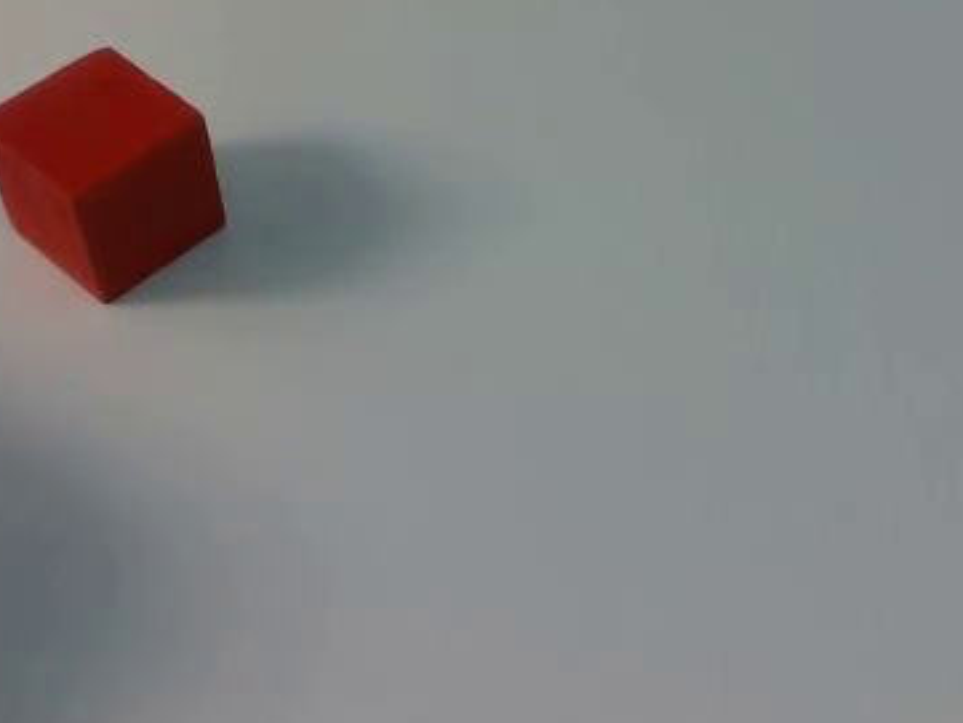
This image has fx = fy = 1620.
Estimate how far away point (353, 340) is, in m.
0.50
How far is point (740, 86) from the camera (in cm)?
57.4
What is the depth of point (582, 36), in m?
0.59
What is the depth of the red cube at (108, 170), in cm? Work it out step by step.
True span ≈ 6.5 cm
Edge pixels: (48, 79), (166, 259)
Apparent span = √((166 − 48)² + (259 − 79)²) = 215 px
Depth = focal length × true span / apparent span = 1620 × 6.5 / 215 = 49.0 cm
